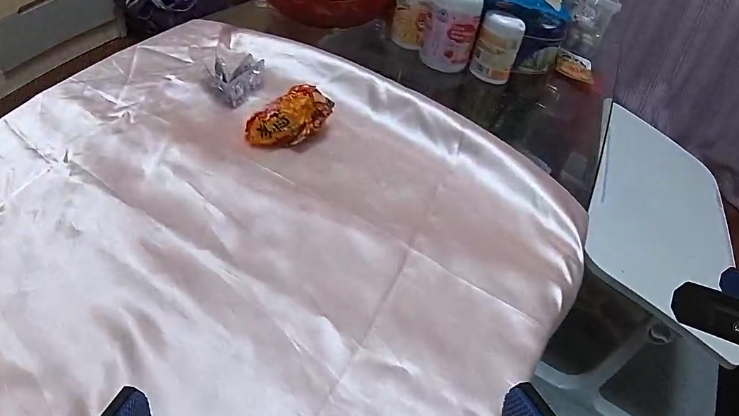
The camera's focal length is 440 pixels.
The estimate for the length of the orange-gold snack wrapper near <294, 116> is 7 cm.
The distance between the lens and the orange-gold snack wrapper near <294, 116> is 32 cm.
